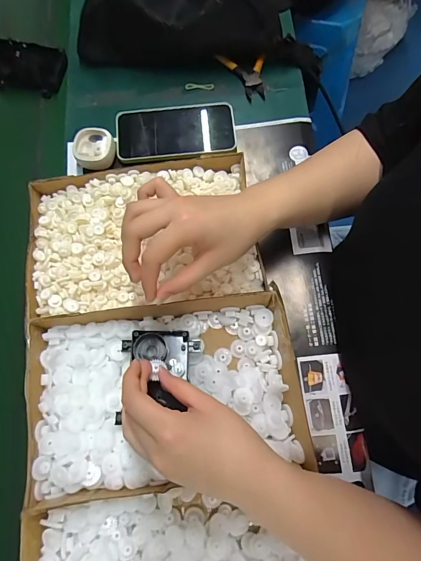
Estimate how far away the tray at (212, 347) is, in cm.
36.4
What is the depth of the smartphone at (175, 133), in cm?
48.5
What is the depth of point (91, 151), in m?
0.458
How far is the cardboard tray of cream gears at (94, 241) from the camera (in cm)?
41.5
